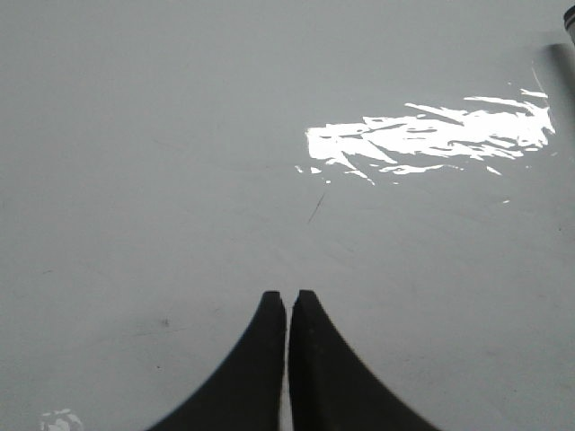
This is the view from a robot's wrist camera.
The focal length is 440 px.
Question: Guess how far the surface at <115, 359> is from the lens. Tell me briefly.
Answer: I'd say 7.4in.

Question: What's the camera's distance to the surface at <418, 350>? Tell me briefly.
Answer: Roughly 7.2in from the viewpoint.

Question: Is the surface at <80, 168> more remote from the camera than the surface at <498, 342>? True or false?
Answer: True

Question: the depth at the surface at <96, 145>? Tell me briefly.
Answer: Somewhere near 9.0in.

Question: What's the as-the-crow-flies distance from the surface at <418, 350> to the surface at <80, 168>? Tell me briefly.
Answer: I get 7.1in.

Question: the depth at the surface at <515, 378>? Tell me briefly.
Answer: Roughly 7.0in.

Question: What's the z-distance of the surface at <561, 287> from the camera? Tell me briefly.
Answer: The surface at <561, 287> sits about 7.5in away.

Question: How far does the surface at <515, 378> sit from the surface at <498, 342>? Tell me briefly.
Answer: I'd say 0.6in.

